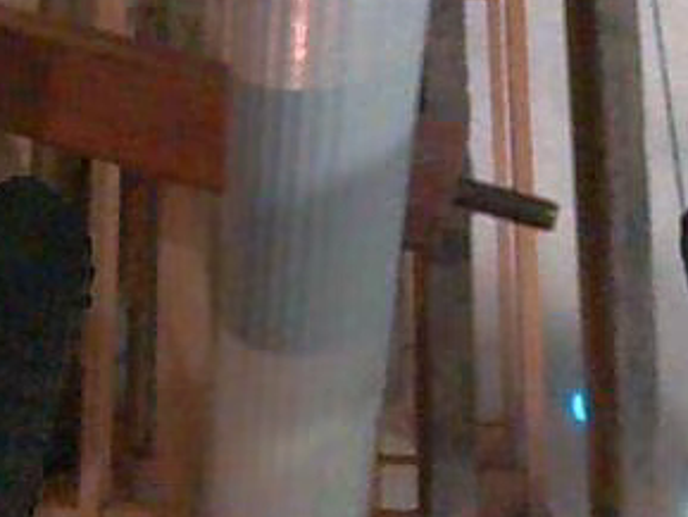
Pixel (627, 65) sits 14.9 centimetres from the camera.
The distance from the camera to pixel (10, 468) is 7.9 centimetres.
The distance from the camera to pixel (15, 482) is 7.9 centimetres.
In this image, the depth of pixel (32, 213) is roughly 9.5 centimetres.
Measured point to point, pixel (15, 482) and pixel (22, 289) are 1.7 centimetres apart.
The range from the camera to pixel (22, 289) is 8.6 centimetres.
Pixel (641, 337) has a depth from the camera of 14.9 centimetres.
